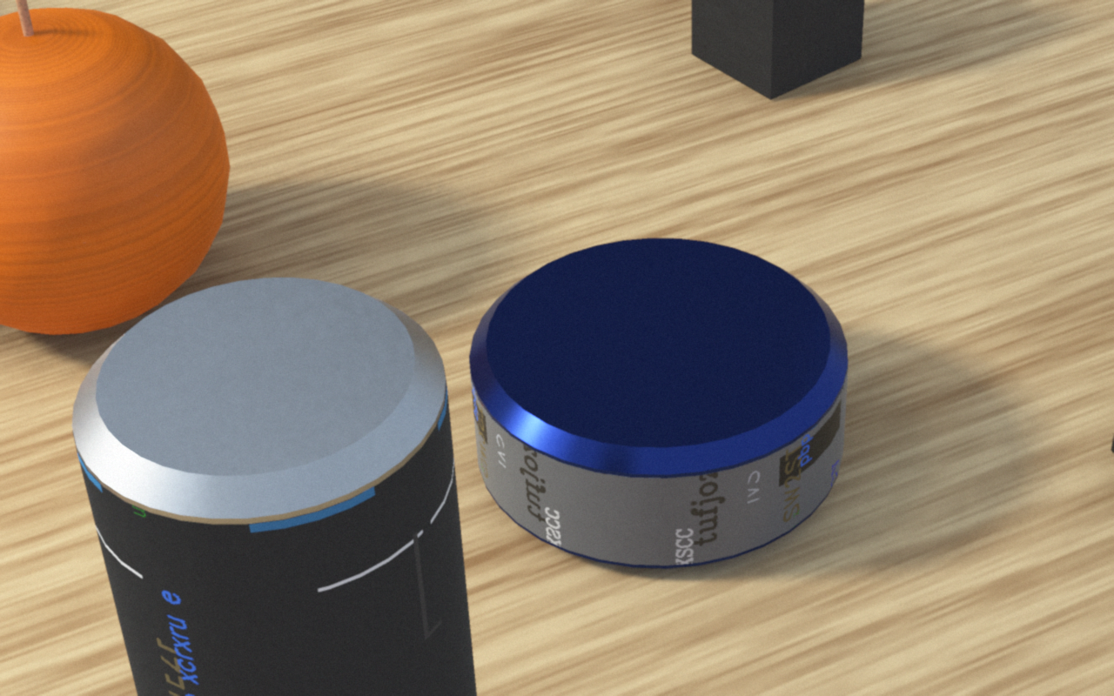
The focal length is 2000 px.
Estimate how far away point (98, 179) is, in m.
0.47
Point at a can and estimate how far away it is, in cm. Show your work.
Position in the image: (659, 402)
Edge pixels: (475, 419), (846, 387)
Apparent size = √((846 - 475)² + (419 - 387)²) = 372 px
Actual size ≈ 8.2 cm
Depth = focal length × actual size / apparent size = 2000 × 8.2 / 372 = 44.1 cm
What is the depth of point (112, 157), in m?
0.47
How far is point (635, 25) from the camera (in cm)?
63.3
